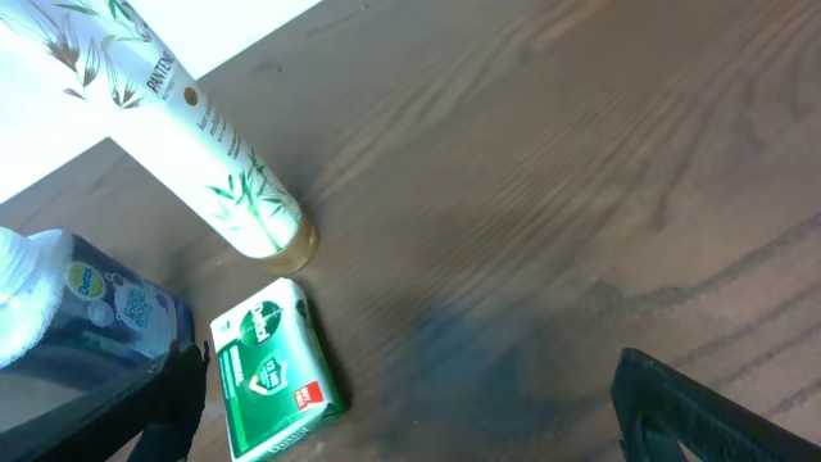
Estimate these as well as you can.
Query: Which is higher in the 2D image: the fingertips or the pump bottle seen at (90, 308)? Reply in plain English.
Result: The pump bottle seen at (90, 308) is higher in the 2D image.
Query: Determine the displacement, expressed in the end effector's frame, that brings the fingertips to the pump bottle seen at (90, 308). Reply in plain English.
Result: Move 161 mm to the left, 52 mm down and 100 mm forward.
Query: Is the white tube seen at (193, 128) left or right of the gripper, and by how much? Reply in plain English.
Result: 107 mm to the left.
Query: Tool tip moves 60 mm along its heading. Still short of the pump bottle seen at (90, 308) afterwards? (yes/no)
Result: Yes.
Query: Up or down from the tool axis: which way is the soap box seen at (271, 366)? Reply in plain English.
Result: In the gripper frame, the vertical direction toward the soap box seen at (271, 366) is down.
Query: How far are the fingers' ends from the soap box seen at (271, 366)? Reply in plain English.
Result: Looks like 144 mm.
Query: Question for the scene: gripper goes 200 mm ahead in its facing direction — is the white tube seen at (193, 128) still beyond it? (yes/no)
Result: No.
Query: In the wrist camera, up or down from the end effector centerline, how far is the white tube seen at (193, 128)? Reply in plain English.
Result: 31 mm up in the wrist view.
